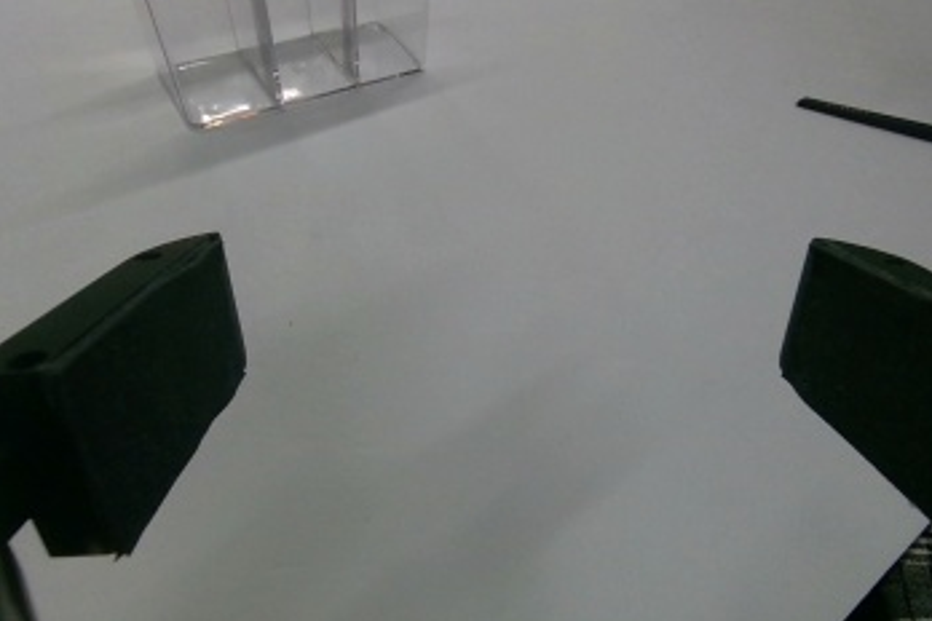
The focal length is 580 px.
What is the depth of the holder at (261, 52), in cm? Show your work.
True span ~ 12.8 cm
Opposite edges: (156, 60), (421, 60)
Span in pixels = 421 - 156 = 265 px
Depth = focal length * true span / span in pixels = 580 * 12.8 / 265 = 28.0 cm
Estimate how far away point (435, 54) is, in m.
0.330
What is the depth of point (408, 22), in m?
0.291
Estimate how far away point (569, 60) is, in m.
0.341
